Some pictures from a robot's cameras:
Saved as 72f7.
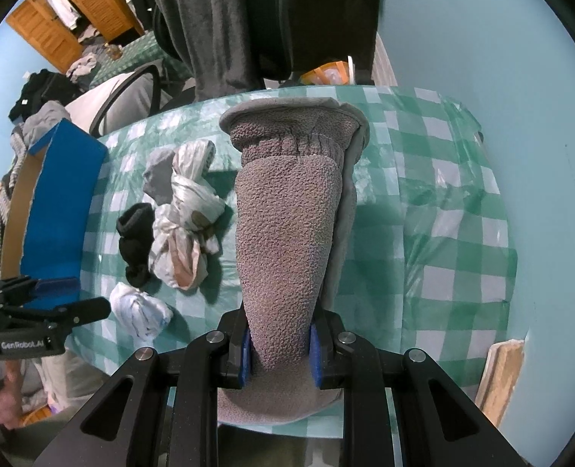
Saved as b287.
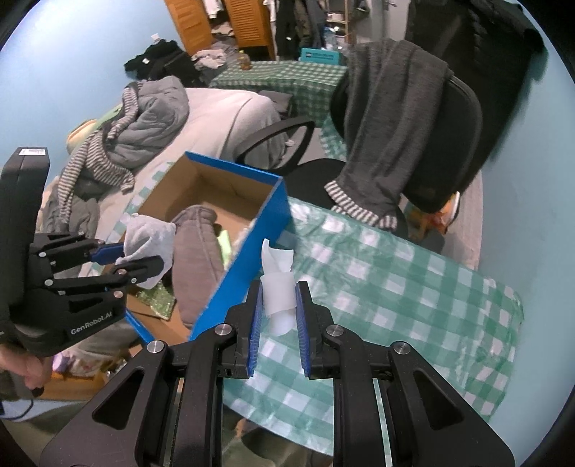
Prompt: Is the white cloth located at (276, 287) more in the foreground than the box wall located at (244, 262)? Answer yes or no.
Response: Yes

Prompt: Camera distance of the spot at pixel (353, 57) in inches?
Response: 17.0

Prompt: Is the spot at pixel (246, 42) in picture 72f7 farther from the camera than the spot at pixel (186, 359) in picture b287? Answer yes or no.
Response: Yes

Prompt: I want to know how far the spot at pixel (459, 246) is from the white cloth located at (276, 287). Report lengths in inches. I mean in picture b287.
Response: 31.7

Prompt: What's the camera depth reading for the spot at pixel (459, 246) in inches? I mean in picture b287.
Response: 23.4

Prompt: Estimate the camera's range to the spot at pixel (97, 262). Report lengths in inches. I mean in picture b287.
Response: 5.7

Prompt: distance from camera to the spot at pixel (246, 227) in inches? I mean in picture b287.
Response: 16.4

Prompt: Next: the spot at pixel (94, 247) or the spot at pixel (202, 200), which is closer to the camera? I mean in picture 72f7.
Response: spot at pixel (202, 200)

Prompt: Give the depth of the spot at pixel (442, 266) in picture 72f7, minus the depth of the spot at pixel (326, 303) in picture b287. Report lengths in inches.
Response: -5.9

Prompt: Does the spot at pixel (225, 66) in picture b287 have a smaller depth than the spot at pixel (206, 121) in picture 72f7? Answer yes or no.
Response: No

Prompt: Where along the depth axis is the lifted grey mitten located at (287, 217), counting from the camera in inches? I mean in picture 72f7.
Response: 3.6

